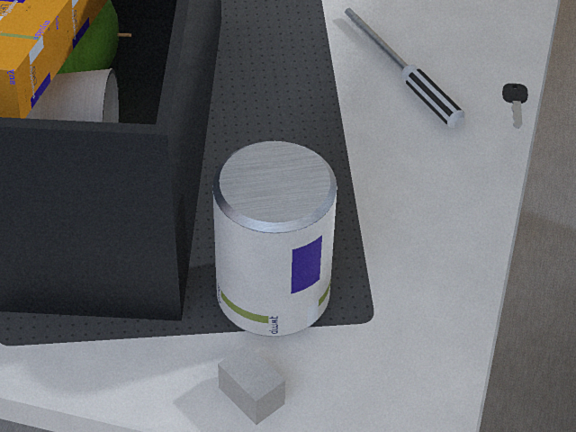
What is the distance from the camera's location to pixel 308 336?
2.712 feet

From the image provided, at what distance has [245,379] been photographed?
0.77 metres

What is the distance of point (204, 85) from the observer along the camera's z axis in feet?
2.99

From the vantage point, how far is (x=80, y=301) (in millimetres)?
823

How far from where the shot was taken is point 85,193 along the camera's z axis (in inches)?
29.31

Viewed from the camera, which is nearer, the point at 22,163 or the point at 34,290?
the point at 22,163

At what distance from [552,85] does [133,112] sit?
149.0cm

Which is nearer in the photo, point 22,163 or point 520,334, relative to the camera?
point 22,163

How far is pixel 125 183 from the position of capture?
0.74 m

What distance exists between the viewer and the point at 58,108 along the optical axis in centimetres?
86.8

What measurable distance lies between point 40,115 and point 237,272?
191 mm

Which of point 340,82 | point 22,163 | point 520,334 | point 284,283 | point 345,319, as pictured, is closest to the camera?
point 22,163

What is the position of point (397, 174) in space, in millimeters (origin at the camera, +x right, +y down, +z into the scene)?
(78, -30, 922)

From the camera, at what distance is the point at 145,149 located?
714 mm

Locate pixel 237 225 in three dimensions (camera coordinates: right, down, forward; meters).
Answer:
(-0.030, 0.005, 0.750)

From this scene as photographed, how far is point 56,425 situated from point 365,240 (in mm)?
241
